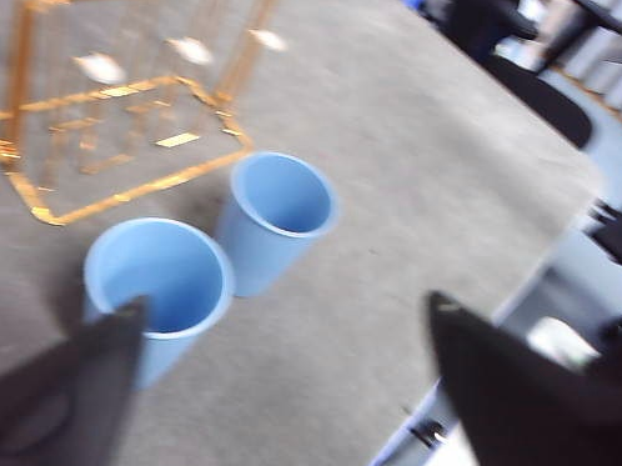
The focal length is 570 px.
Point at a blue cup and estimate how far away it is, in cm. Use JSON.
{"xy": [166, 261], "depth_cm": 38.5}
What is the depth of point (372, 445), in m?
0.438
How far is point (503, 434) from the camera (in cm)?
9.8
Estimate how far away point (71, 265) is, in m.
0.442
